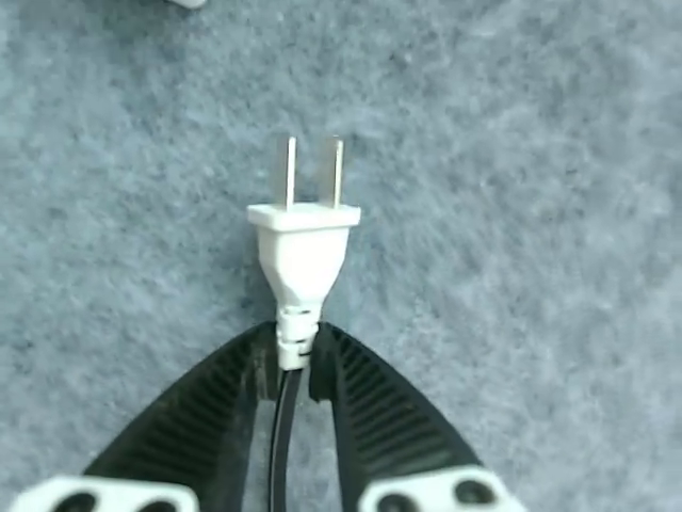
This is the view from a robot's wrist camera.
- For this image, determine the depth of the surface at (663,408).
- Roughly 139 millimetres.
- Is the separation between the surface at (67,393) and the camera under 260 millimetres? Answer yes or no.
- yes
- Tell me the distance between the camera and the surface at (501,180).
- The depth is 133 millimetres.
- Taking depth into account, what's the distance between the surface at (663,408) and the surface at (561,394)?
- Looks like 31 millimetres.
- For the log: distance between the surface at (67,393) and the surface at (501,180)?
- The distance is about 136 millimetres.
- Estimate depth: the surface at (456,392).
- 138 millimetres.
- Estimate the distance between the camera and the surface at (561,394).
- It's roughly 137 millimetres from the lens.
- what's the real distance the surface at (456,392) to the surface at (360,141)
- My estimate is 75 millimetres.
